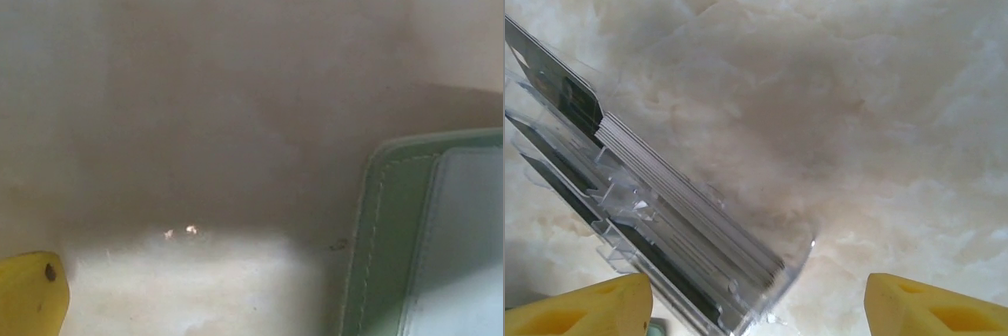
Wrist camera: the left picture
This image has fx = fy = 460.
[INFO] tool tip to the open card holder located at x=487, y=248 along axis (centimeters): 2.3
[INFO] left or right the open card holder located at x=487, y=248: right
